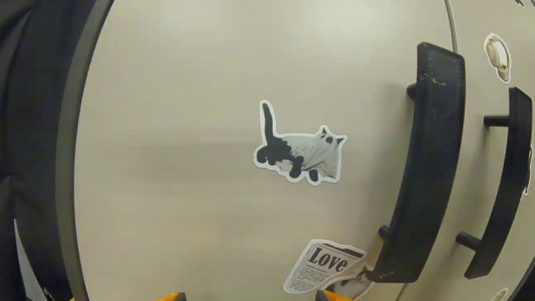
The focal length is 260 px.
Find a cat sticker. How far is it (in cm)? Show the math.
Pixel: (297, 154)
Edge pixels: (261, 134), (340, 167)
Size in pixels = √((340 - 261)² + (167 - 134)²) = 86 px
True size ≈ 4.8 cm
Depth = focal length · true size / size in pixels = 260 · 4.8 / 86 = 14.5 cm
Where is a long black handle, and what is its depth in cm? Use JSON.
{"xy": [439, 88], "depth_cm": 9.6}
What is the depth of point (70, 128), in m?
0.141
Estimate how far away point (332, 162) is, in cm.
13.9
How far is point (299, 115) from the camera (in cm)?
13.6
